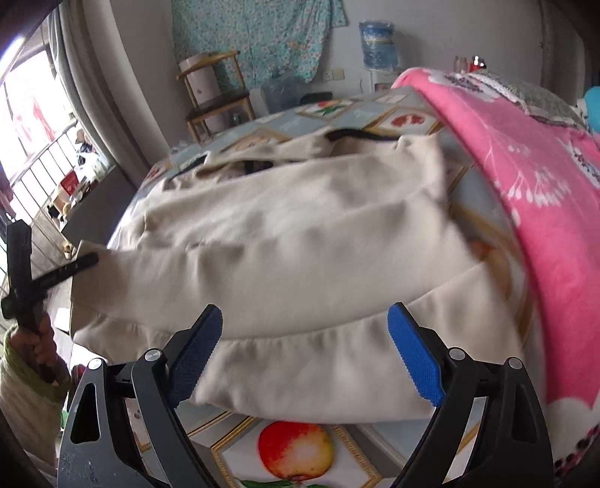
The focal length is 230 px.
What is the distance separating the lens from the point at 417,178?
0.212m

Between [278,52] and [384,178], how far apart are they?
5.922 feet

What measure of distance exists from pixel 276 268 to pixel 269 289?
0.016 metres

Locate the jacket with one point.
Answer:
[300,244]

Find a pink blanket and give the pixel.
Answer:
(525,195)

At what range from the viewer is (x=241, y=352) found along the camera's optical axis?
139 millimetres

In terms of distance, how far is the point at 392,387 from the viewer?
0.108m

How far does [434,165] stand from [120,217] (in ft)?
5.303

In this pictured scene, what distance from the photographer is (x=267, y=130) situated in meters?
0.438

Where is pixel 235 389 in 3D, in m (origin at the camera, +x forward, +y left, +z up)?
(0.124, 0.046, -0.093)

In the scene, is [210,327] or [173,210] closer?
[210,327]

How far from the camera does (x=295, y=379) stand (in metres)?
0.124

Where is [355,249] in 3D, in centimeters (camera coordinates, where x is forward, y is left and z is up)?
(16.6, -3.6, -0.2)

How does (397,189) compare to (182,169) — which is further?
(182,169)

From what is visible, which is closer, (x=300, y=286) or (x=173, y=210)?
(x=300, y=286)

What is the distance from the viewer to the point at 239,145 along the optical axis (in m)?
0.421

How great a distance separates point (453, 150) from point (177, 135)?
176.9cm

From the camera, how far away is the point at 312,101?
4.489 feet

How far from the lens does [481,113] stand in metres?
0.293
